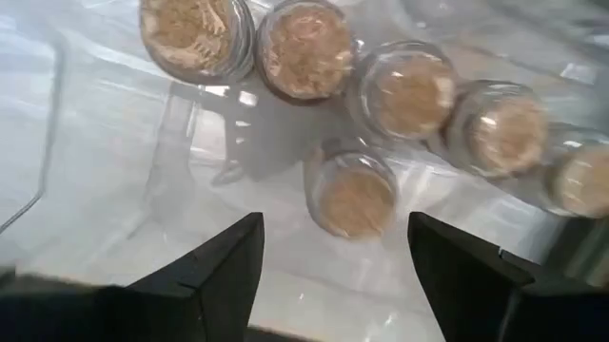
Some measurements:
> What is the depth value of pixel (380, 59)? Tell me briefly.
I'd estimate 11 centimeters.
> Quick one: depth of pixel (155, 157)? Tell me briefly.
18 centimeters from the camera.
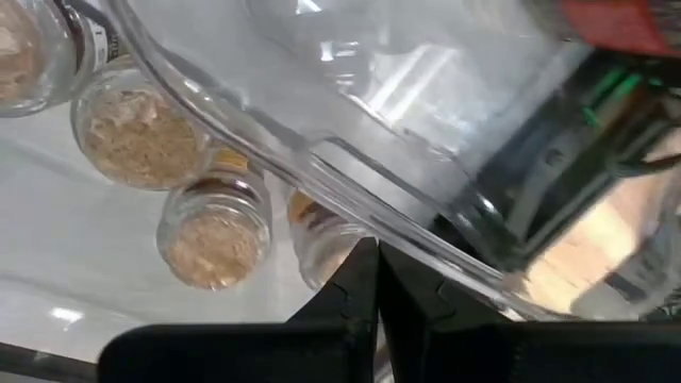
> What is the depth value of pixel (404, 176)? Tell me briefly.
I'd estimate 20 centimeters.
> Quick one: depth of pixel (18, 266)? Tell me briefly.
17 centimeters from the camera.
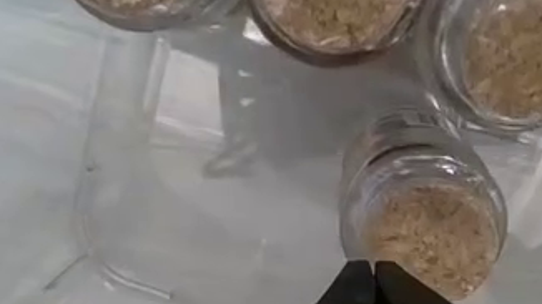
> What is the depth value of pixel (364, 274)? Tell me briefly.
I'd estimate 9 centimeters.
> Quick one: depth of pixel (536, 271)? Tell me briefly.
18 centimeters from the camera.
